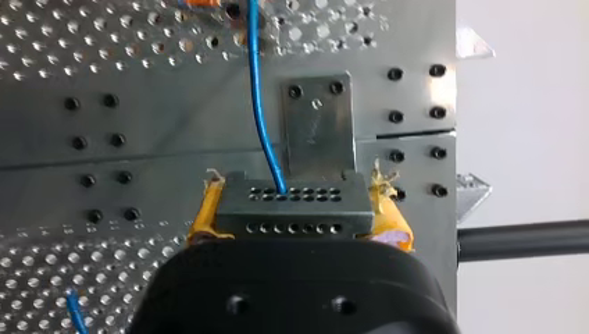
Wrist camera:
How far back from the lens is the spot at [397, 153]?

0.321m, roughly.

Tell me the distance from the viewpoint to the spot at [500, 54].

Roughly 0.323m.

I'd like the distance from the camera to the spot at [175, 247].

It's 0.349m away.

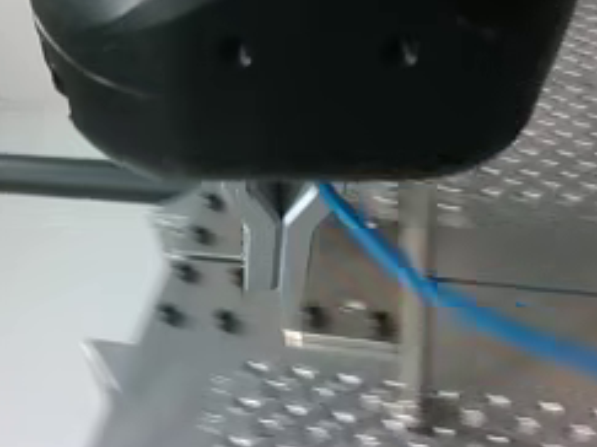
How far back from the lens is the spot at [581, 305]?

0.359m, roughly.

Tell me the distance from the viewpoint to the spot at [517, 175].

Roughly 0.435m.

I'd like the distance from the camera to the spot at [372, 268].

It's 0.381m away.

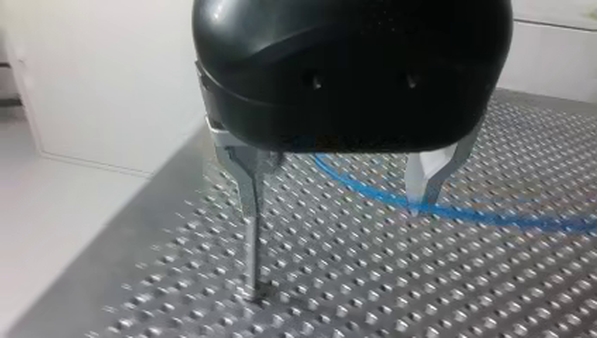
How far back from the lens is the spot at [33, 178]?

1.523m, roughly.

Tell me the distance from the viewpoint to the spot at [300, 262].

Roughly 0.324m.

I'd like the distance from the camera to the spot at [162, 93].

It's 1.368m away.

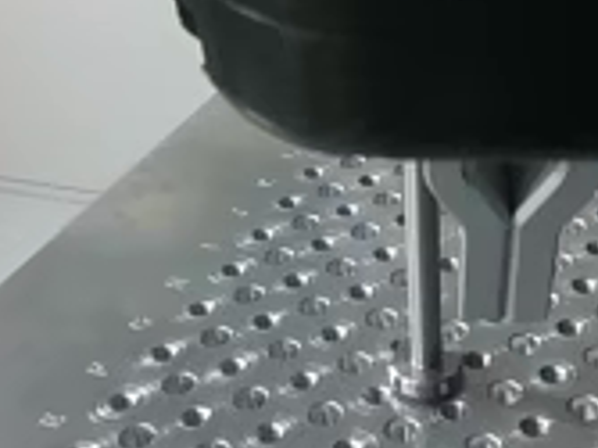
How far back from the lens is the spot at [76, 410]?

0.277m, roughly.

Tell me the distance from the viewpoint to the spot at [16, 112].

Roughly 1.682m.

I'd like the distance from the camera to the spot at [256, 345].

It's 0.290m away.

